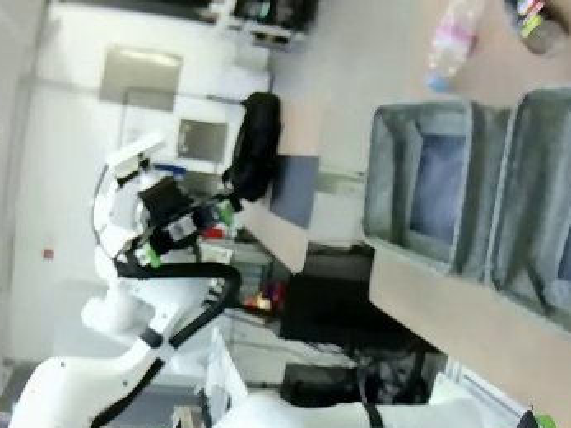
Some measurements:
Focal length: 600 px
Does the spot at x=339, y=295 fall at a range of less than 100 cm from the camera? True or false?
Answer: false
